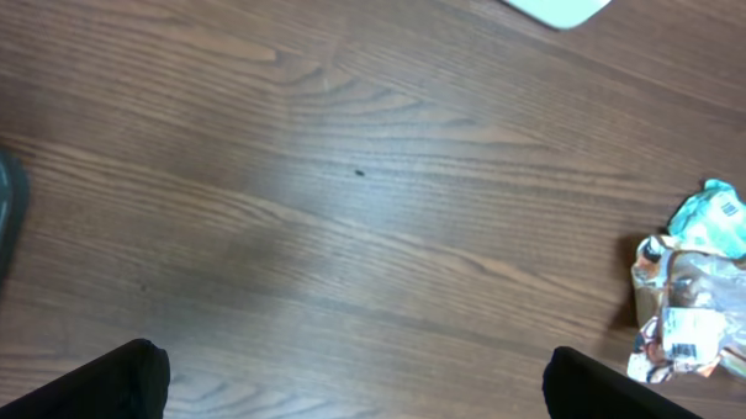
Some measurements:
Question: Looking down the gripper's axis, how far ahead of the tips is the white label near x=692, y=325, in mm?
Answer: Still 210mm.

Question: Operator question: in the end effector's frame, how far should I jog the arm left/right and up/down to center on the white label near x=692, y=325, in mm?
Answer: The gripper should go 306mm to the right and 168mm down.

